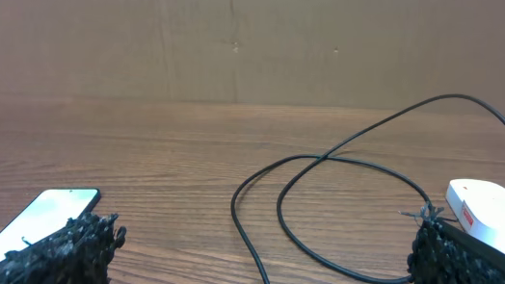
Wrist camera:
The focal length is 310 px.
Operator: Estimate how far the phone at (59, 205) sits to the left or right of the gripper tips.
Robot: The off-center distance of the phone at (59, 205) from the gripper centerline is 24.8 centimeters to the left.
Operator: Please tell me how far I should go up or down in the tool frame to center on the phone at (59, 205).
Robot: The up/down offset of the phone at (59, 205) from the tool axis, in the gripper frame, is 17.7 centimeters down.
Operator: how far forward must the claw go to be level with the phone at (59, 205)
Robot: The approach-axis offset between the TCP and the phone at (59, 205) is 21.7 centimeters.
